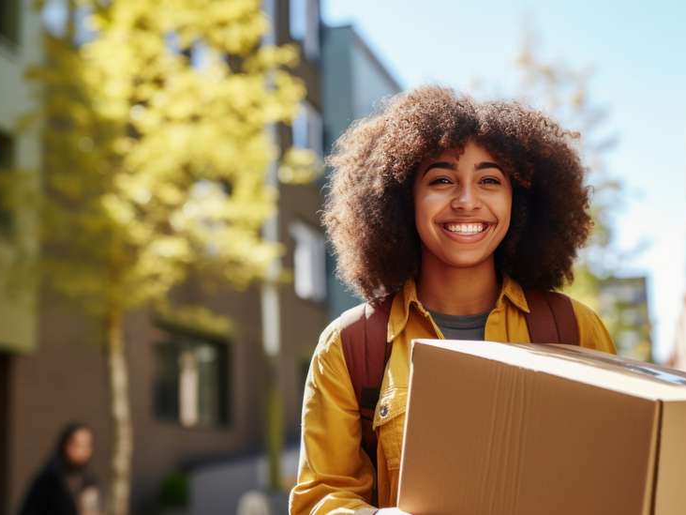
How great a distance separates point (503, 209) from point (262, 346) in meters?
20.4

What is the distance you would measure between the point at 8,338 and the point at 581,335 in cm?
1225

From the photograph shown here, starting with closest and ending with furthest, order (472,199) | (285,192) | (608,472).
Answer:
(608,472), (472,199), (285,192)

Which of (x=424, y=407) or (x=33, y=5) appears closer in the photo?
(x=424, y=407)

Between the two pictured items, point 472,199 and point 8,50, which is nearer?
point 472,199

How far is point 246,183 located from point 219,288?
7.25 m

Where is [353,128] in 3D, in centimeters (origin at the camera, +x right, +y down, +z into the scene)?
(3, -37, 306)

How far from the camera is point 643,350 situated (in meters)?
17.5

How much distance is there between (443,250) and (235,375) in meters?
19.5

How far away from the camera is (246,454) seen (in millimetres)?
21870

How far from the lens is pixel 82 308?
13791 mm

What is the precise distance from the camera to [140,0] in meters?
12.5

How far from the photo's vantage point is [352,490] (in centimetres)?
247

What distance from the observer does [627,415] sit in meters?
1.80

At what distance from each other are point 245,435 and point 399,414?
2009 centimetres

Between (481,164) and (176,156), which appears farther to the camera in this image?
(176,156)

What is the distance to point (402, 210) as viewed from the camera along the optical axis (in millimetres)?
2827

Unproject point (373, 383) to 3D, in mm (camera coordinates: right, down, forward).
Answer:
(71, 292, 2517)

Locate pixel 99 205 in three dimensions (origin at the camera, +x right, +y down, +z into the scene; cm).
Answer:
(-276, -59, 1233)

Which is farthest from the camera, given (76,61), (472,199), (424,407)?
(76,61)

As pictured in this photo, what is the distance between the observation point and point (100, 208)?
12.3m

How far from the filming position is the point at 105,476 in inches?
646

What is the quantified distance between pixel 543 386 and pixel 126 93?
1111cm
